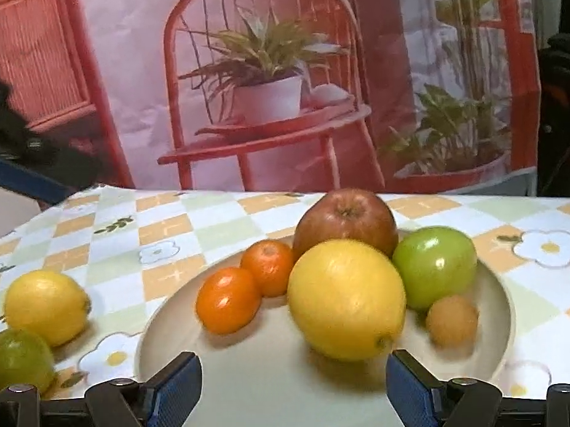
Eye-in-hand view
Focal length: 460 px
Query: What's the actual width across the orange at (227, 300)?
1: 0.04 m
2: 0.08 m
Result: 1
Query: Give me the depth of the yellow fruit at (347, 300).
1: 0.20 m
2: 0.14 m
Result: 1
Query: How far is the yellow fruit at (347, 300) from the brownish-red fruit at (357, 214)?
1: 0.10 m
2: 0.21 m
3: 0.07 m
4: 0.15 m
Result: 3
Query: I want to know how far the orange at (227, 300) is from the plate at (282, 408).
1: 0.26 m
2: 0.14 m
3: 0.07 m
4: 0.49 m
Result: 3
Query: Need to know the nearer one: the plate at (282, 408) or the brownish-red fruit at (357, 214).
1: the brownish-red fruit
2: the plate
Result: 2
Query: How far from the camera would you say the orange at (227, 300) is?
1: 0.16 m
2: 0.26 m
Result: 2
